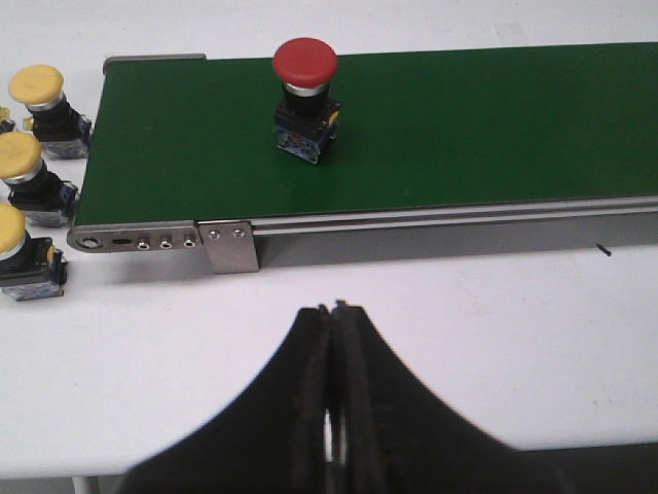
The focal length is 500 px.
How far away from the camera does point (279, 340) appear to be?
13.98 inches

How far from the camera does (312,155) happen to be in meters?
0.341

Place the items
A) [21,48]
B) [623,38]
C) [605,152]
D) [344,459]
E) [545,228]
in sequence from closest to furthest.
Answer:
1. [344,459]
2. [605,152]
3. [545,228]
4. [21,48]
5. [623,38]

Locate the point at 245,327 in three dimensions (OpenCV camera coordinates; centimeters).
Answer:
(-6.0, 7.4, 35.9)

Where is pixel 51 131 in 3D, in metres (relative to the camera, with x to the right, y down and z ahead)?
(-0.220, -0.073, 0.402)

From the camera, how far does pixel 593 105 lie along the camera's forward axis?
38.5 cm

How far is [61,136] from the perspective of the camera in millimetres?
407

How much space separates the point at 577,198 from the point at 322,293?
0.188 m

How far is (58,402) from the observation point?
12.94 inches

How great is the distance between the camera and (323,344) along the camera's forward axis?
10.1cm

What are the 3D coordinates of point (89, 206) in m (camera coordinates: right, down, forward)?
(-0.153, -0.011, 0.324)

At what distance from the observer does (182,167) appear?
343 mm

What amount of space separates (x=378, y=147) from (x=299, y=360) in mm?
280

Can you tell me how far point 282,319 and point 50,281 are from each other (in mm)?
159

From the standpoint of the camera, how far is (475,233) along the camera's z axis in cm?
40.5

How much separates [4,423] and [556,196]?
0.386 metres

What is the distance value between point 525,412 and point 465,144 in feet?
0.607

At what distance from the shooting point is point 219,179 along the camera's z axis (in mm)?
339

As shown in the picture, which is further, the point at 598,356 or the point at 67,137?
the point at 67,137

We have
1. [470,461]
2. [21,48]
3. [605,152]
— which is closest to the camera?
[470,461]

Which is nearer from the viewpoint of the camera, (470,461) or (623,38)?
(470,461)

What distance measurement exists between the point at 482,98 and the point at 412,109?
5.6 cm

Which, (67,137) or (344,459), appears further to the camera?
(67,137)
